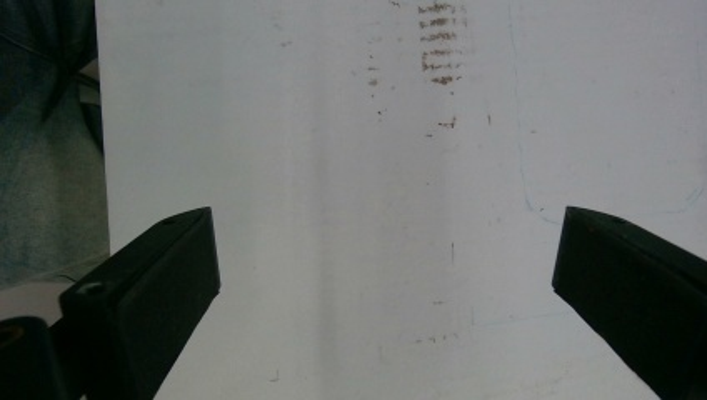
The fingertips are 15.1 centimetres off the table.
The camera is 26.1 centimetres above the table.
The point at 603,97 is 0.0 centimetres above the table.
